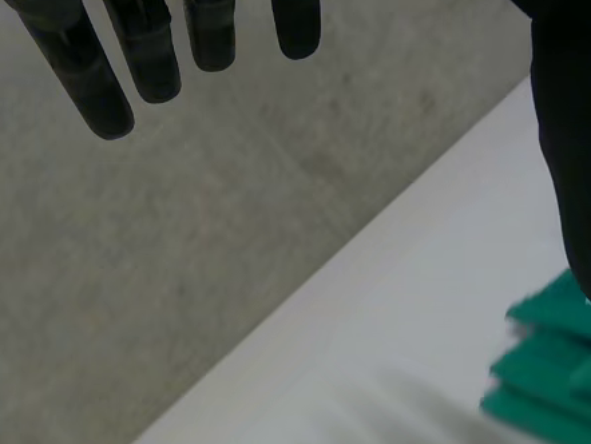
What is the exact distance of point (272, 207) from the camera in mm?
680

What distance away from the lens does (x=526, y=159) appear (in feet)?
1.67

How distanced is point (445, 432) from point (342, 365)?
0.15m

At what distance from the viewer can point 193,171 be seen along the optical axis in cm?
65.3

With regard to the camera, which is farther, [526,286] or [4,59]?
[4,59]

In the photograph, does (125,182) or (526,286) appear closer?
(526,286)

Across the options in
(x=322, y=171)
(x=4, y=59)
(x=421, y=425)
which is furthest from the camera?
(x=322, y=171)

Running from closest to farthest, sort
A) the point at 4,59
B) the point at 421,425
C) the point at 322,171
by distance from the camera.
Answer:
1. the point at 421,425
2. the point at 4,59
3. the point at 322,171

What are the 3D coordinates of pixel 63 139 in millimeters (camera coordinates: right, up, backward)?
(-265, 93, -613)

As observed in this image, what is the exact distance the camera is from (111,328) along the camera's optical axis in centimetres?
63.0

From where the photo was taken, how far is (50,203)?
0.61m

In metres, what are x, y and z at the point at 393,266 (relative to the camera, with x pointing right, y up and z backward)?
(0.098, -0.045, -0.519)

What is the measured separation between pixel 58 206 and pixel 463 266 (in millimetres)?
455

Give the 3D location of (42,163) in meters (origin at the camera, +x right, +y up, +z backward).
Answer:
(-0.287, 0.065, -0.608)

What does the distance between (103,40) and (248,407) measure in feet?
1.45

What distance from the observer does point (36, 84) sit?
605 mm

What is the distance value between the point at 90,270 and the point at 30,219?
0.09m

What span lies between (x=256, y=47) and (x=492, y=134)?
317mm

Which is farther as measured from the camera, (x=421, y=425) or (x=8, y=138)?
(x=8, y=138)

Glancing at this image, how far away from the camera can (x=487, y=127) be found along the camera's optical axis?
69.7cm

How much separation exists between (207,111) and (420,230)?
29.9 cm

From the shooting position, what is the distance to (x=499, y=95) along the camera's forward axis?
76.8 cm

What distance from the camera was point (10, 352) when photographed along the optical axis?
602 millimetres
